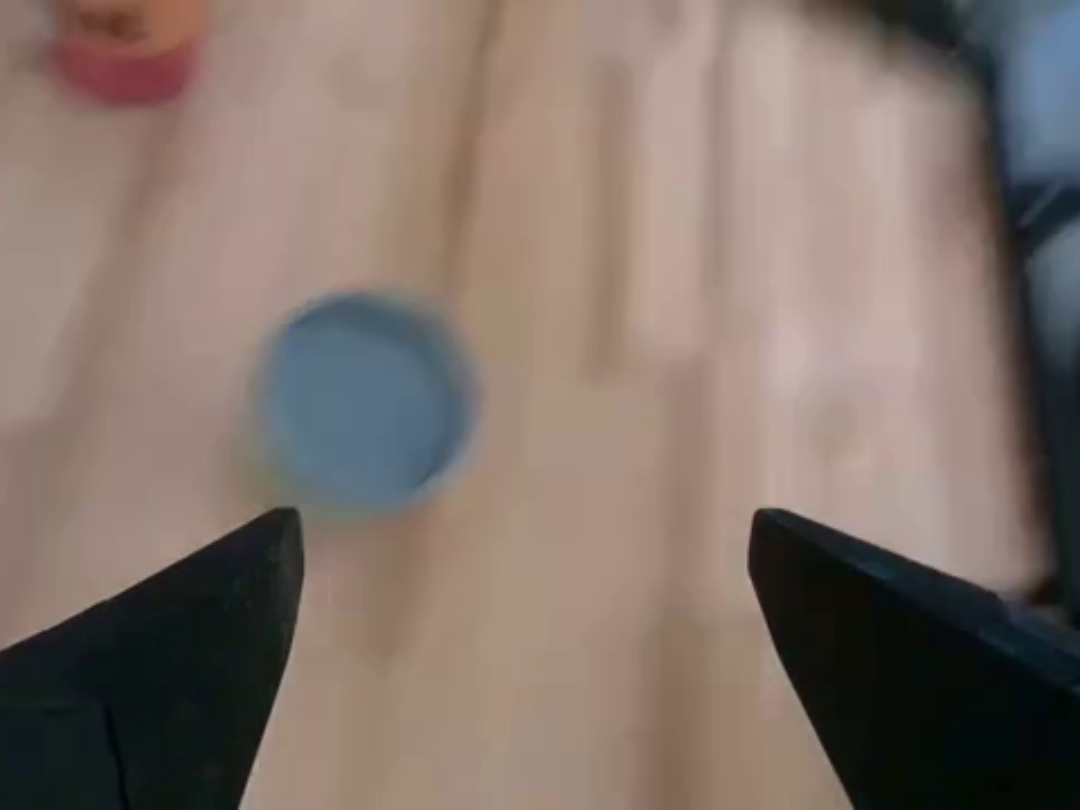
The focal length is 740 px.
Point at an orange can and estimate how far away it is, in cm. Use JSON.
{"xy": [127, 41], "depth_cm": 26.4}
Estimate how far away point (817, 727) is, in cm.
9.2
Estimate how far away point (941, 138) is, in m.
0.521
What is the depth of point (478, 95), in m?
0.366
